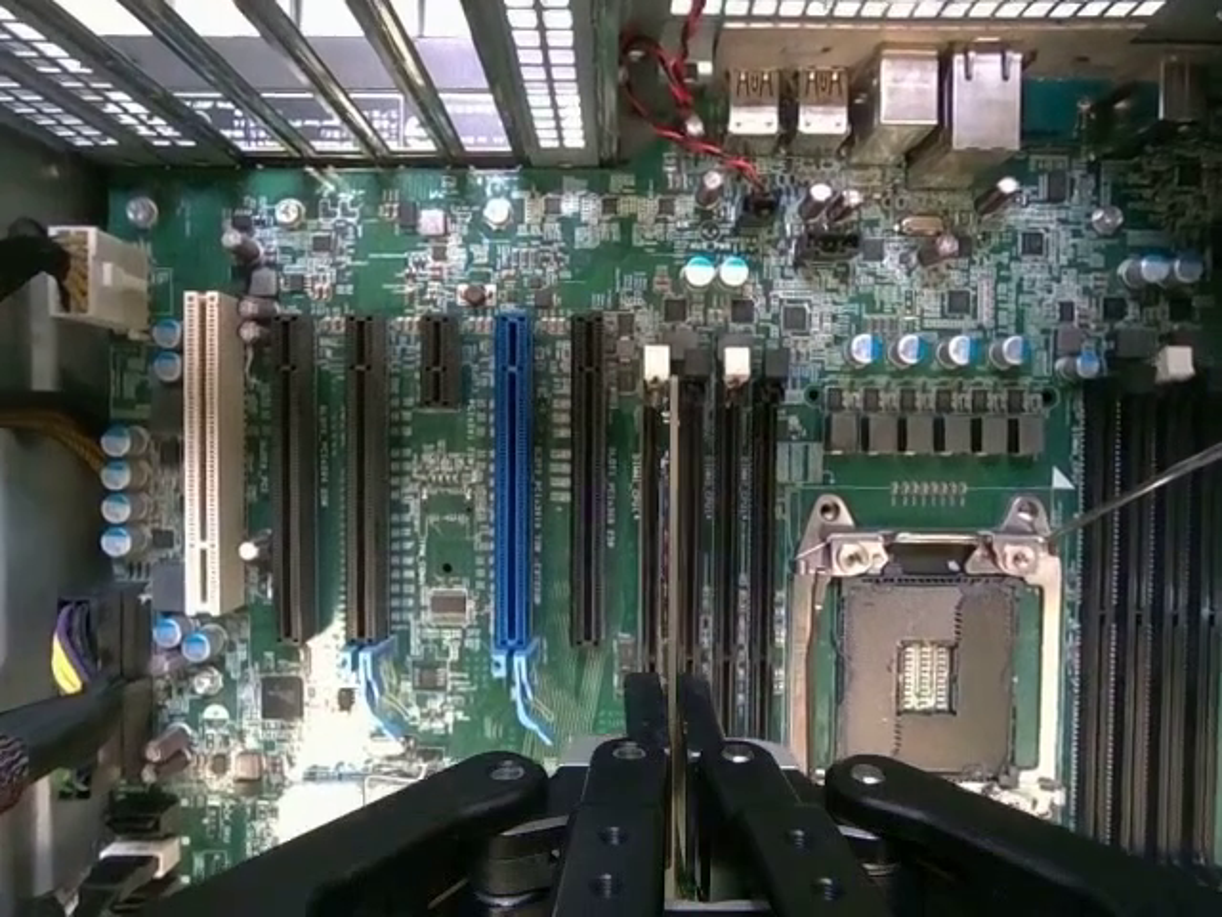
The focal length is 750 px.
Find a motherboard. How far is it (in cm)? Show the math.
Pixel: (510, 440)
Edge pixels: (107, 517), (1081, 451)
Size in pixels = sqrt((1081 - 107)**2 + (517 - 451)**2) = 976 px
Actual size ~ 27.0 cm
Depth = focal length * actual size / size in pixels = 750 * 27.0 / 976 = 20.7 cm
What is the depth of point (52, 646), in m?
0.181
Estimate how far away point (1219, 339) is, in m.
0.209
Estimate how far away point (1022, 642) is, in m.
0.212
